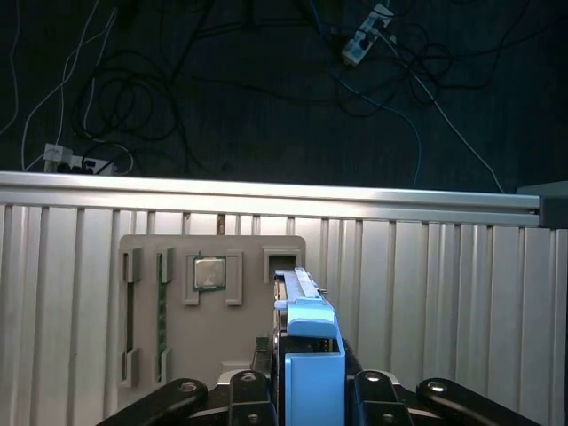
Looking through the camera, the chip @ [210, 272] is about 38.4 centimeters away.
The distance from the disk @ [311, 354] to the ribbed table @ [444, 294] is 34.8 centimeters.
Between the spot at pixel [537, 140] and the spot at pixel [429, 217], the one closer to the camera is the spot at pixel [429, 217].
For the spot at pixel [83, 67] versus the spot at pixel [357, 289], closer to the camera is the spot at pixel [357, 289].
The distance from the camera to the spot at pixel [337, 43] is 125.2 centimeters.
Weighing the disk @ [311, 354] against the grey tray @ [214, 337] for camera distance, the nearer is the disk.
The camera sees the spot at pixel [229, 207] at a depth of 40.4 centimeters.
